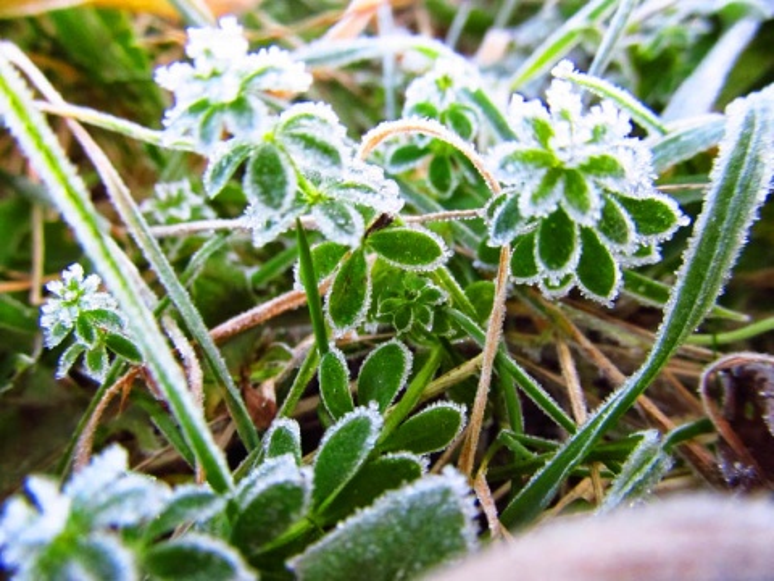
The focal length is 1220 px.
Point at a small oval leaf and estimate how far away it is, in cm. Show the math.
Location: (344, 452)
Edges: (313, 504), (370, 410)
Span in pixels = √((370 - 313)² + (504 - 410)²) = 110 px
Actual span ≈ 1.3 cm
Distance = focal length × actual span / span in pixels = 1220 × 1.3 / 110 = 14.4 cm
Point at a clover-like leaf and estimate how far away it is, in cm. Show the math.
Location: (374, 483)
Edges: (320, 517), (420, 457)
Span in pixels = √((420 - 320)² + (517 - 457)²) = 117 px
Actual span ≈ 1.4 cm
Distance = focal length × actual span / span in pixels = 1220 × 1.4 / 117 = 14.6 cm
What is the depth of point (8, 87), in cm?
14.6
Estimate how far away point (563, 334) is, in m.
0.181
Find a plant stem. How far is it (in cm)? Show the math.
Location: (312, 289)
Edges: (297, 218), (323, 355)
Span in pixels = √((323 - 297)² + (355 - 218)²) = 139 px
Actual span ≈ 1.7 cm
Distance = focal length × actual span / span in pixels = 1220 × 1.7 / 139 = 14.9 cm
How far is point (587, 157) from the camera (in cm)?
13.9
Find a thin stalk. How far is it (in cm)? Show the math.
Location: (487, 365)
Edges: (466, 475), (508, 246)
Span in pixels = √((508 - 466)² + (475 - 246)²) = 233 px
Actual span ≈ 3.0 cm
Distance = focal length × actual span / span in pixels = 1220 × 3.0 / 233 = 15.7 cm
